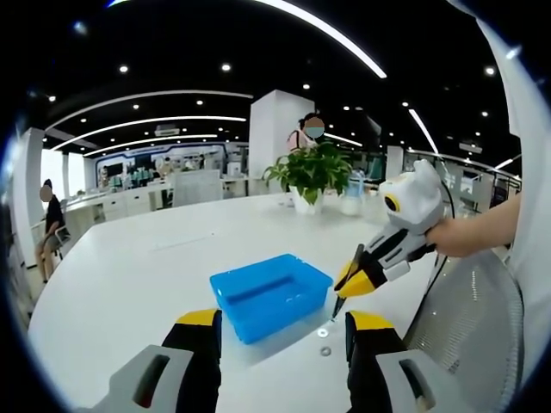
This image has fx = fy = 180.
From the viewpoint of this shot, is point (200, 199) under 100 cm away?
No.

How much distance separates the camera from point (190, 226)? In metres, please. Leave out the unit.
0.65

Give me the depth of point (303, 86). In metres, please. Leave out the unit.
2.68

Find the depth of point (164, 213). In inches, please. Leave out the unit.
32

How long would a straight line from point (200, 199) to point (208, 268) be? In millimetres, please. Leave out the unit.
1359

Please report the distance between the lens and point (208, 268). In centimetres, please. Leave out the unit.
39

